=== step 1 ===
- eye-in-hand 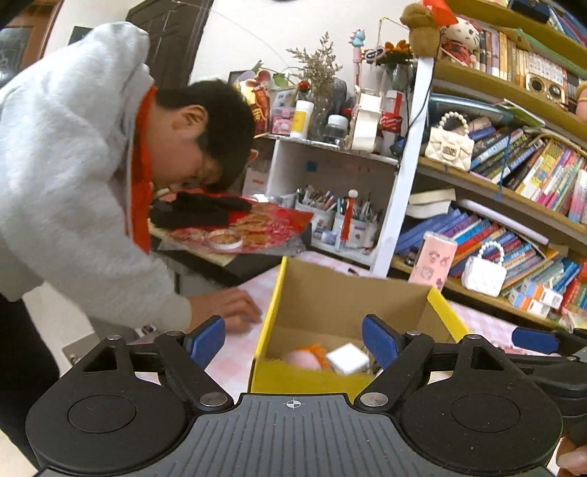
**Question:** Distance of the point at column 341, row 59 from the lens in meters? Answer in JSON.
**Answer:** {"value_m": 0.798}

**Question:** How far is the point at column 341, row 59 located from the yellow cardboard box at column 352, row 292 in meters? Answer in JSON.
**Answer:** {"value_m": 0.858}

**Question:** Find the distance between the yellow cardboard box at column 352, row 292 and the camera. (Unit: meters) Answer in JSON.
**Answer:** {"value_m": 0.392}

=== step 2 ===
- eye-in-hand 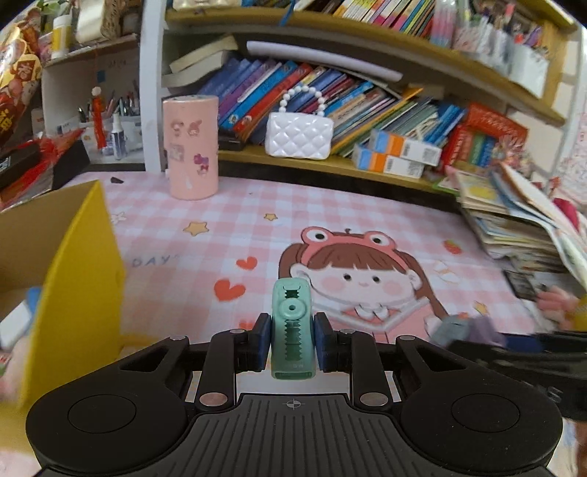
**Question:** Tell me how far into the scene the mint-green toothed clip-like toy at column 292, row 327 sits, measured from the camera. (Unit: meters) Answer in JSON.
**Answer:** {"value_m": 0.134}

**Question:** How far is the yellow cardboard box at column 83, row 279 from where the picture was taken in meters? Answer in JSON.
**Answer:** {"value_m": 0.151}

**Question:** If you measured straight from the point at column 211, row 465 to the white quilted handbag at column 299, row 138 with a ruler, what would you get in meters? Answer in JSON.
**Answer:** {"value_m": 0.514}

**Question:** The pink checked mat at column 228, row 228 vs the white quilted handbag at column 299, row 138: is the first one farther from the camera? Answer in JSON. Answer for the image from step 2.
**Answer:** {"value": false}

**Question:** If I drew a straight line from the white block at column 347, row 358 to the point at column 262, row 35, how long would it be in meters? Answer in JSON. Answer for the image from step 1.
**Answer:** {"value_m": 1.361}

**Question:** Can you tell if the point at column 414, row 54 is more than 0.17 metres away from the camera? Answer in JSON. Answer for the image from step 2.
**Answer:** {"value": true}

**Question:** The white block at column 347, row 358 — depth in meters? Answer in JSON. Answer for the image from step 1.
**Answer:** {"value_m": 0.338}

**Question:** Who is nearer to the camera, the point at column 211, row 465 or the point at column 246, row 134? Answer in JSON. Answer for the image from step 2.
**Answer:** {"value": "point at column 211, row 465"}

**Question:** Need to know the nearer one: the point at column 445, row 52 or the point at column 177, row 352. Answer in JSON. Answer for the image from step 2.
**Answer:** {"value": "point at column 177, row 352"}

